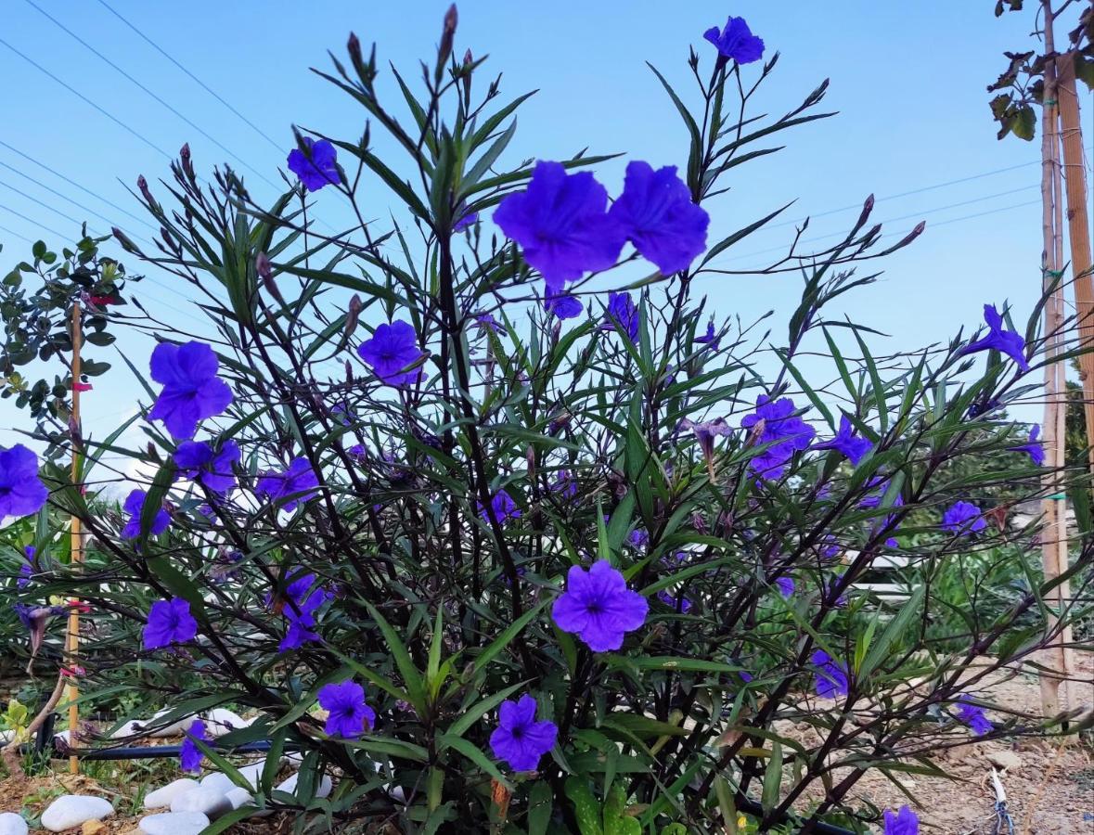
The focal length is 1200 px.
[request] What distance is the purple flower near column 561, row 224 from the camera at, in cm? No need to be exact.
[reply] approximately 51 centimeters
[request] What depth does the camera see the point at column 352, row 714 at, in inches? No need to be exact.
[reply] approximately 27 inches
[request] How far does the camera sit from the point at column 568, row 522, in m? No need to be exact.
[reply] approximately 0.76 meters
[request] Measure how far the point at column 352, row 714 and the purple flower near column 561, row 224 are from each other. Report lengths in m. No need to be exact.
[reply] approximately 0.33 meters
